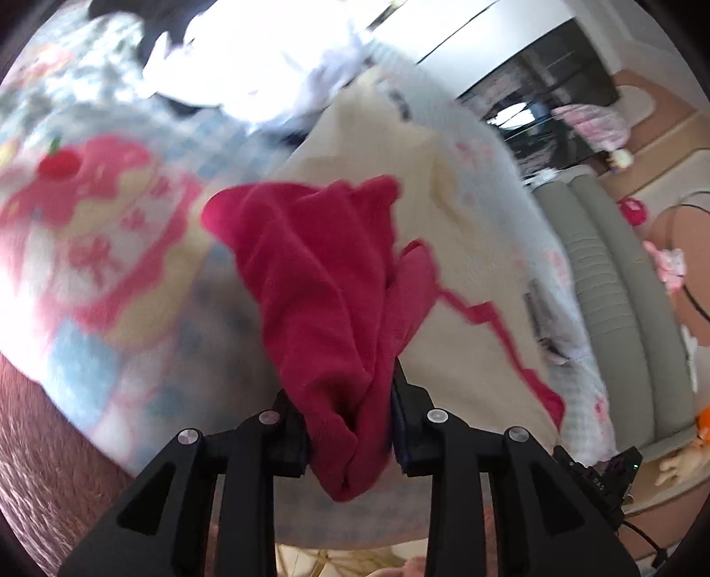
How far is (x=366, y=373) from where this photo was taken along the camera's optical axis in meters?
0.09

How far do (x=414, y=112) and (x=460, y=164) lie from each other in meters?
0.19

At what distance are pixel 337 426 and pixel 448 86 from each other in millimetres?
2237

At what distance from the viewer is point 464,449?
2.29 inches

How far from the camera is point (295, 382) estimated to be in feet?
0.26

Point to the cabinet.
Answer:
(546, 89)

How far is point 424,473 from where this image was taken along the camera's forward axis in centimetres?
6.4

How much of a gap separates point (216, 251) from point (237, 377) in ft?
0.24

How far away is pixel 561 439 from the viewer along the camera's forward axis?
13.67 inches

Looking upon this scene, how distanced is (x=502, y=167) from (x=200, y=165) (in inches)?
46.15

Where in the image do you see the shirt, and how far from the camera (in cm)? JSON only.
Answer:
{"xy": [324, 284], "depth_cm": 9.0}

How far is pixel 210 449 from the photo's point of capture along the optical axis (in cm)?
6.2

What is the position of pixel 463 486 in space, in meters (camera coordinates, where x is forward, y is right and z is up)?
(0.047, 0.026, -0.044)

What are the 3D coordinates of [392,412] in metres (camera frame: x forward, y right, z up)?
(0.085, 0.015, -0.040)

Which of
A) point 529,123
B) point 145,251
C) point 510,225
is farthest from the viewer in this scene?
point 529,123

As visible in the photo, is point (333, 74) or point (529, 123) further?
point (529, 123)

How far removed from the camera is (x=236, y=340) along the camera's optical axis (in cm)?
13.8

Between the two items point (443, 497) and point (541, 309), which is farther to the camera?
point (541, 309)

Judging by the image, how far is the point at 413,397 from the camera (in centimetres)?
8.6
